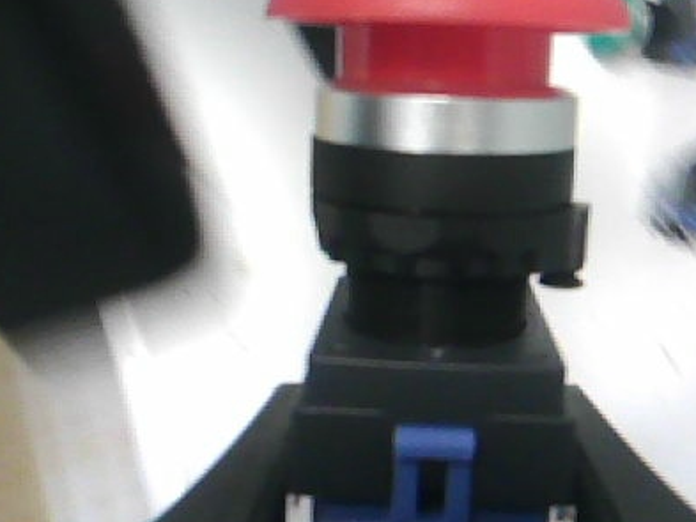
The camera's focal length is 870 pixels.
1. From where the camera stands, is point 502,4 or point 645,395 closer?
Point 502,4.
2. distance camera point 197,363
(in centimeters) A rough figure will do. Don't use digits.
Thirty-five centimetres.
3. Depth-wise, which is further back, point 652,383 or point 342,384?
Point 652,383.
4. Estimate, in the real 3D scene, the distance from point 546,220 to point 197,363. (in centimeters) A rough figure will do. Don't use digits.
Twenty-seven centimetres.
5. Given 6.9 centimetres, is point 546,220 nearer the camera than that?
Nope.
